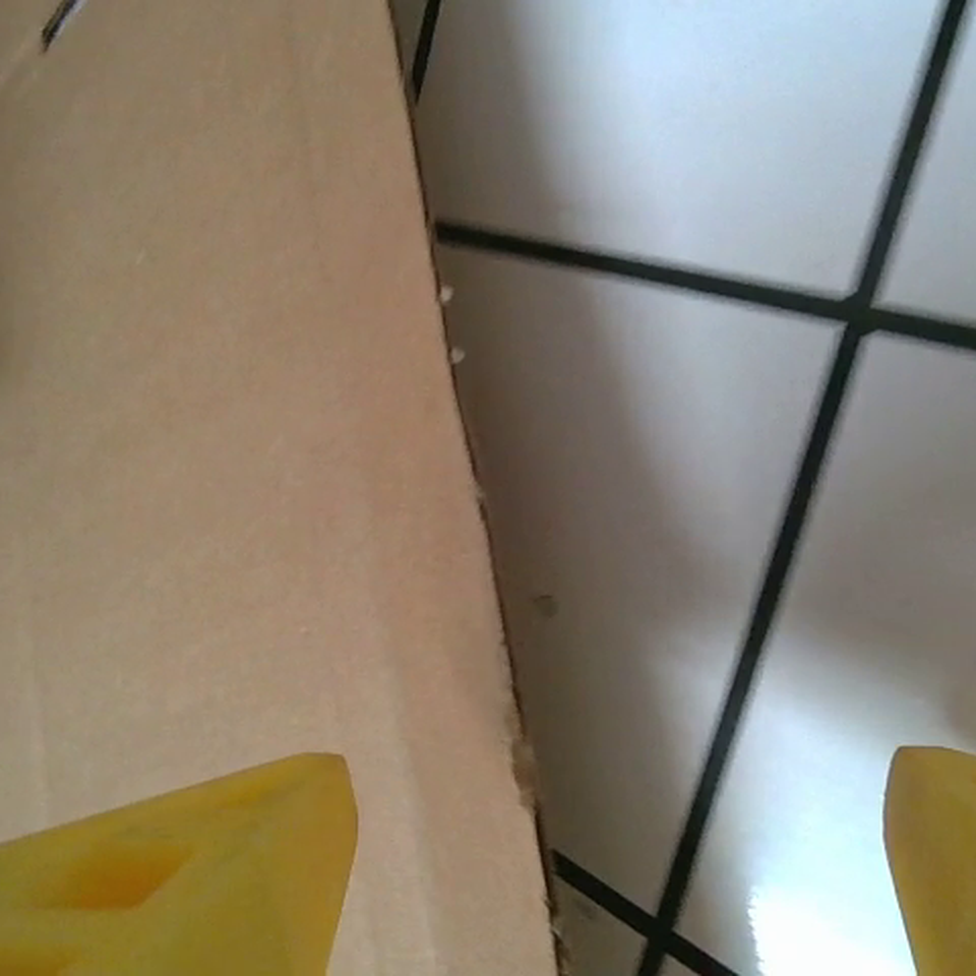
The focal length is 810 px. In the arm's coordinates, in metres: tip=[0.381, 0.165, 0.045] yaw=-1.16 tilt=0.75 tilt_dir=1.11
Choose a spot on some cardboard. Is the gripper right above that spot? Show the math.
Cardboard: at (220, 564)
Spot straight below the gripper: (731, 737)
Gap right in the image ≈ -0.127 m
Gap up in the image ≈ 0.029 m
Image right, in the arm's axes = (cos(yaw), sin(yaw)) = (cos(-1.16), sin(-1.16)) = (0.399, -0.917)
Image up, in the arm's axes = (-sin(yaw), cos(yaw)) = (0.917, 0.399)
Move = gap right · image right + gap up · image up = -0.127 · (0.399, -0.917) + 0.029 · (0.917, 0.399) = (-0.024, 0.128) m
Goal = tip + move = (0.381, 0.165) + (-0.024, 0.128) = (0.357, 0.293) m
Distance to move = √((-0.024)² + 0.128²) = 0.130 m
Lined up (within 0.02 m)? 0.130 ≥ 0.02, so no
